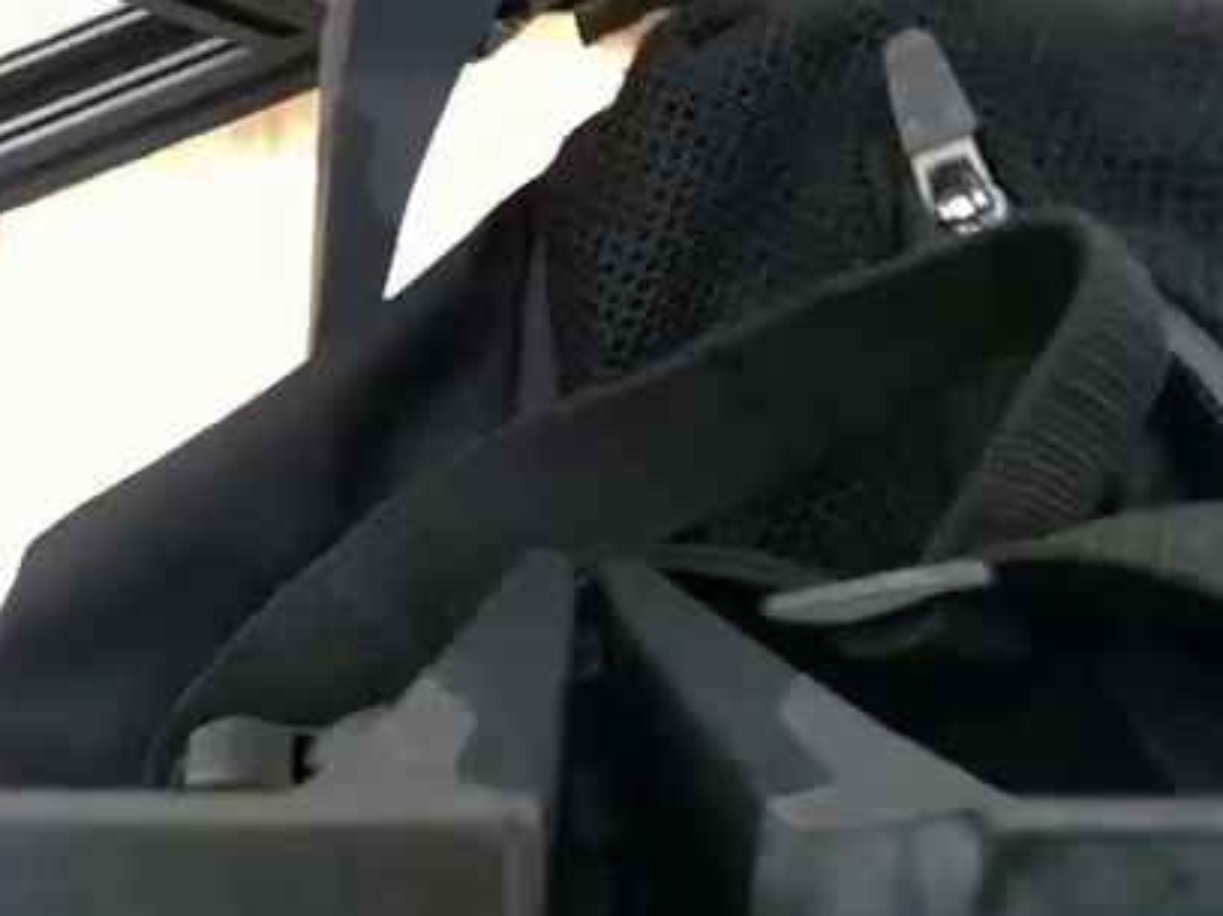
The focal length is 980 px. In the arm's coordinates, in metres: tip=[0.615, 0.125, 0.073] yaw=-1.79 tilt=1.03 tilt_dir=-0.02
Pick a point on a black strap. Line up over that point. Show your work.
Black strap: pixel (665, 445)
Where the gripper would land: (692, 793)
Gap right in the image ≈ 0.011 m (measured in the arm's xy plane; from this camera angle, the point appears left of the landing spot)
Gap up in the image ≈ 0.016 m
Image right, in the arm's axes = (cos(yaw), sin(yaw)) = (cos(-1.79), sin(-1.79)) = (-0.217, -0.976)
Image up, in the arm's axes = (-sin(yaw), cos(yaw)) = (0.976, -0.217)
Move = gap right · image right + gap up · image up = 0.011 · (-0.217, -0.976) + 0.016 · (0.976, -0.217) = (0.013, -0.014) m
Target = tip + move = (0.615, 0.125) + (0.013, -0.014) = (0.628, 0.111) m
Distance to move = √(0.013² + (-0.014)²) = 0.019 m
Lined up before the move (within 0.02 m)? 0.019 < 0.02, so yes
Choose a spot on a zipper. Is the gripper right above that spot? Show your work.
Zipper: pixel (966, 184)
Where the gripper would land: (692, 793)
Gap right in the image ≈ 0.056 m
Gap up in the image ≈ 0.058 m
Image right, in the arm's axes = (cos(yaw), sin(yaw)) = (cos(-1.79), sin(-1.79)) = (-0.217, -0.976)
Image up, in the arm's axes = (-sin(yaw), cos(yaw)) = (0.976, -0.217)
Move = gap right · image right + gap up · image up = 0.056 · (-0.217, -0.976) + 0.058 · (0.976, -0.217) = (0.044, -0.067) m
Target = tip + move = (0.615, 0.125) + (0.044, -0.067) = (0.659, 0.058) m
Distance to move = √(0.044² + (-0.067)²) = 0.080 m
Lined up (within 0.02 m)? 0.080 ≥ 0.02, so no
